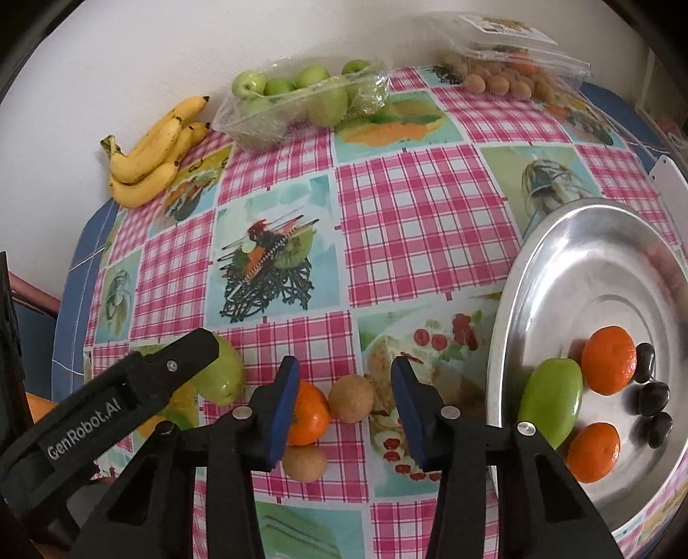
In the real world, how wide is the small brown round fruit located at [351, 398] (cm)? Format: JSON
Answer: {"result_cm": 2.5}
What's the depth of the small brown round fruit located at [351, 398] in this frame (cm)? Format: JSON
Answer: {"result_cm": 12.9}
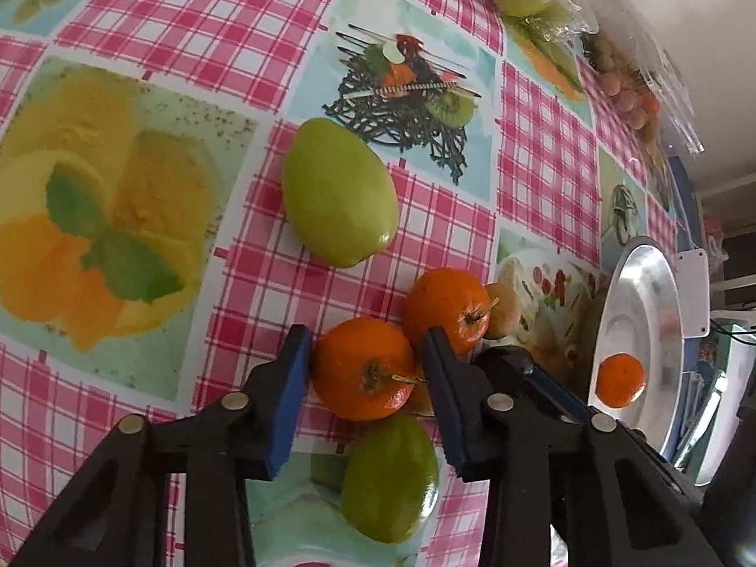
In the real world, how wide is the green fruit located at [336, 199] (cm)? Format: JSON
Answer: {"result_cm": 3.9}
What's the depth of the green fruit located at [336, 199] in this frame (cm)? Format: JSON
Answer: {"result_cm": 11.2}
